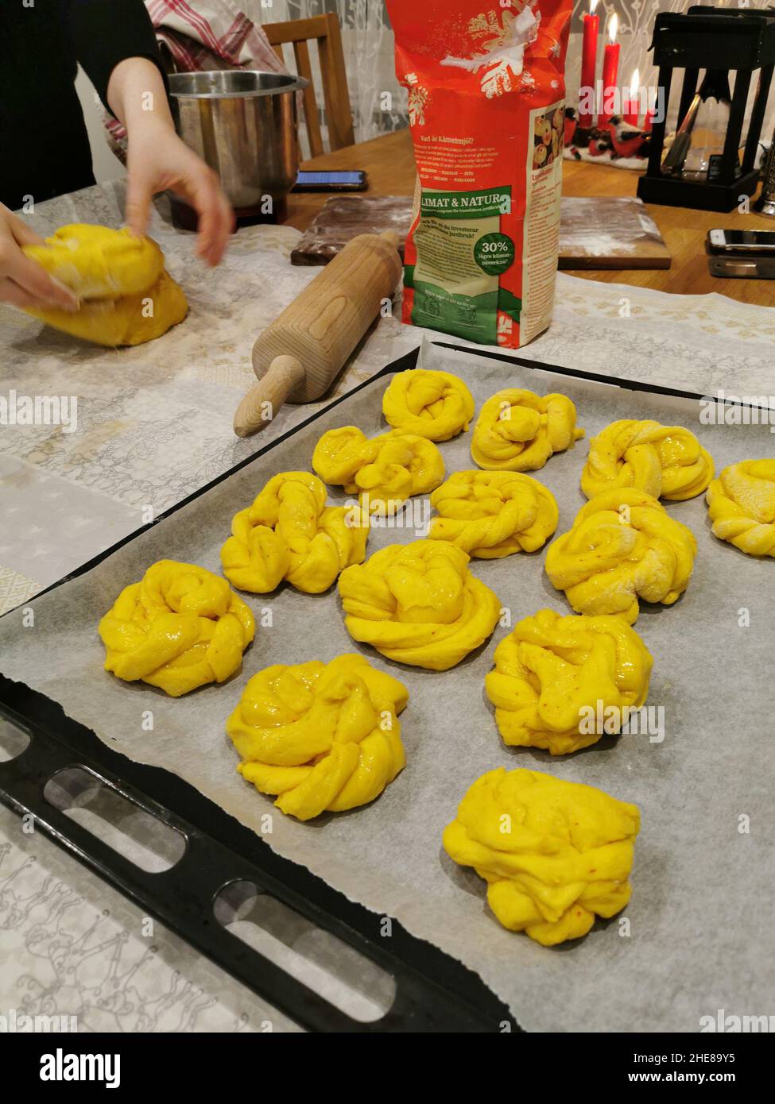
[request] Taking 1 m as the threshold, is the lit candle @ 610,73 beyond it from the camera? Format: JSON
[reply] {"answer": true}
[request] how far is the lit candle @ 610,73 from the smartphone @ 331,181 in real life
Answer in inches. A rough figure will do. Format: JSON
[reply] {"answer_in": 19}
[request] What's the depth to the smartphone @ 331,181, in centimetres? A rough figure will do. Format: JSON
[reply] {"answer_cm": 168}
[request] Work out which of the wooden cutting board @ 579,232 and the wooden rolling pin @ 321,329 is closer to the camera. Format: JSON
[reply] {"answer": "wooden rolling pin"}
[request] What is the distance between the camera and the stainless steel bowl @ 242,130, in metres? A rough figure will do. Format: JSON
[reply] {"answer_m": 1.41}
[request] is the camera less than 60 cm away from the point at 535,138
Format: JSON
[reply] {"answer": false}
